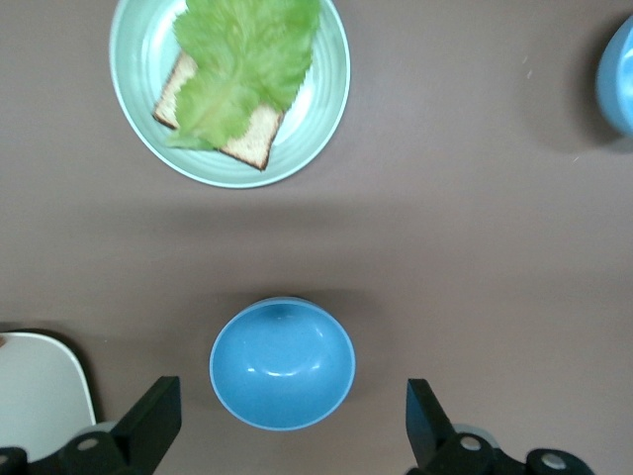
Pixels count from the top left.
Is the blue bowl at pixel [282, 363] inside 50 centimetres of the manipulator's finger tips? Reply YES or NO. YES.
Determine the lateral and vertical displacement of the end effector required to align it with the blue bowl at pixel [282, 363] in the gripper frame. Move the gripper 0.029 metres left and 0.084 metres down.
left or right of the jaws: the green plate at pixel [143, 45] Looks like left.
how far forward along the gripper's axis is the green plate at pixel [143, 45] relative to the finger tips Looks like 0.179 metres.
